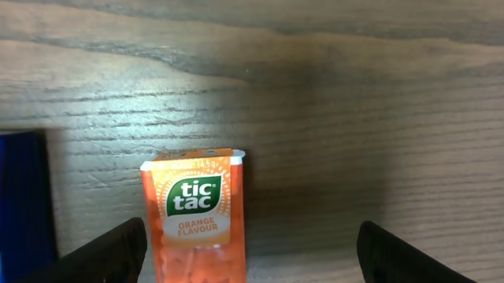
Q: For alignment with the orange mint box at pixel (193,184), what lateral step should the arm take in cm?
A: left by 2.0 cm
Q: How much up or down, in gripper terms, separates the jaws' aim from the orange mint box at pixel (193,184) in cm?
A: up by 2.0 cm
